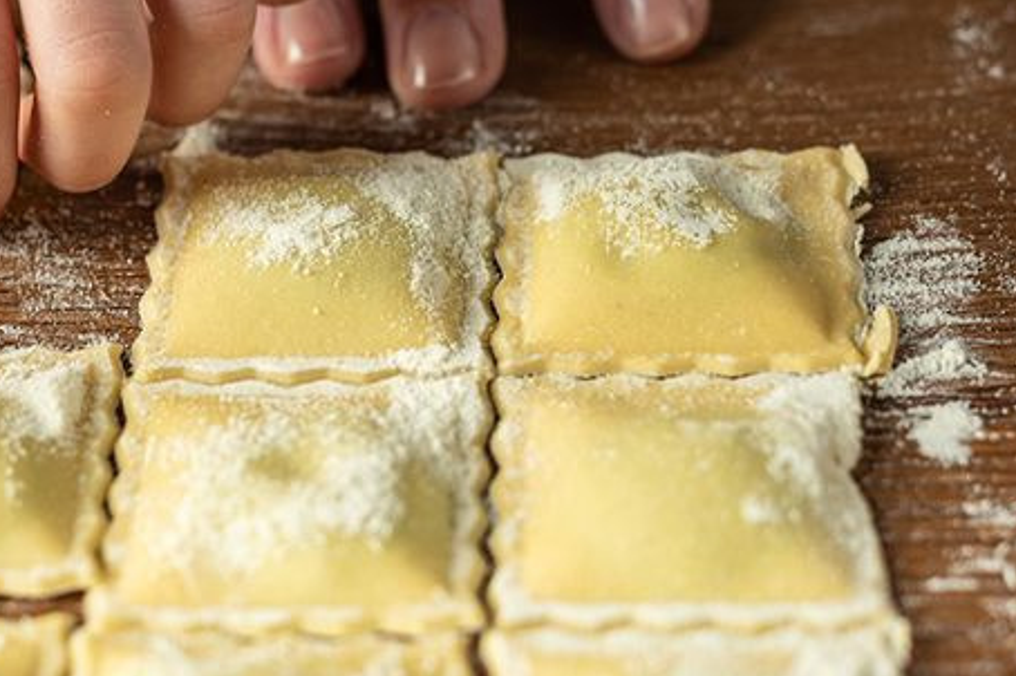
> How long is the pale yellow pasta at (683, 265) (inches)? Number only.
1.9
> What's the camera depth reading for the pale yellow pasta at (683, 265) (inches)? Number only.
15.6
